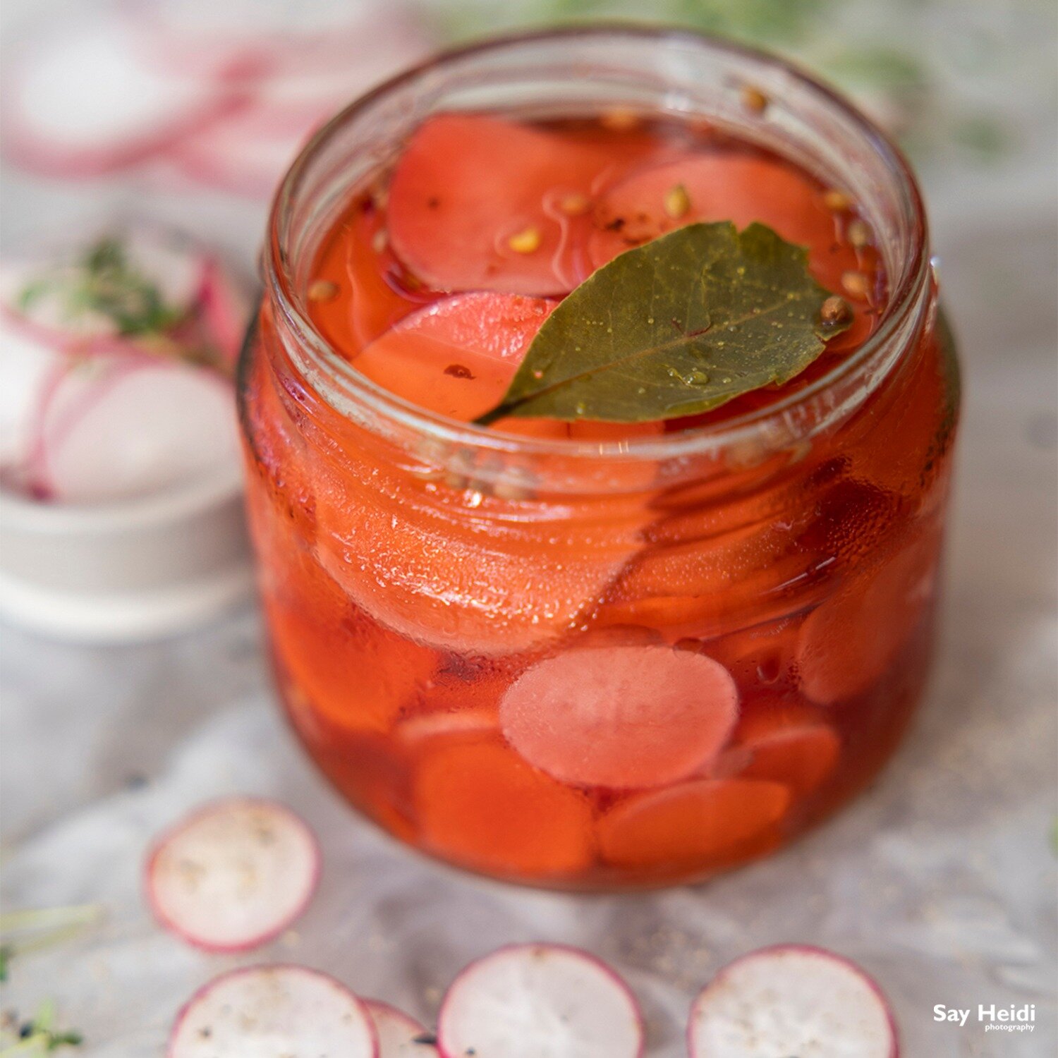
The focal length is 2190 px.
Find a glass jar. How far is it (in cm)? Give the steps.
Pixel: (602, 535)
Edges: (570, 884), (640, 34)
Size in pixels = √((640 - 570)² + (884 - 34)²) = 853 px
Actual size ≈ 10.3 cm
Distance from the camera = focal length × actual size / size in pixels = 2190 × 10.3 / 853 = 26.4 cm
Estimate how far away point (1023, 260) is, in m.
0.38
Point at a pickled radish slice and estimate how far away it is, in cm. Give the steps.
Pixel: (465, 558)
Edges: (317, 539), (618, 571)
Size in pixels = √((618 - 317)² + (571 - 539)²) = 303 px
Actual size ≈ 3.5 cm
Distance from the camera = focal length × actual size / size in pixels = 2190 × 3.5 / 303 = 25.3 cm
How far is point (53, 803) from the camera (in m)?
0.31
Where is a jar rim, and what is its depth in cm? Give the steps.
Pixel: (638, 444)
Edges: (268, 286), (924, 243)
Size in pixels = √((924 - 268)² + (286 - 243)²) = 657 px
Actual size ≈ 7.7 cm
Distance from the camera = focal length × actual size / size in pixels = 2190 × 7.7 / 657 = 25.7 cm
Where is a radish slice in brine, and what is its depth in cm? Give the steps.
Pixel: (620, 714)
Edges: (501, 721), (736, 708)
Size in pixels = √((736 - 501)² + (721 - 708)²) = 235 px
Actual size ≈ 2.8 cm
Distance from the camera = focal length × actual size / size in pixels = 2190 × 2.8 / 235 = 26.1 cm
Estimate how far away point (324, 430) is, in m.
0.26
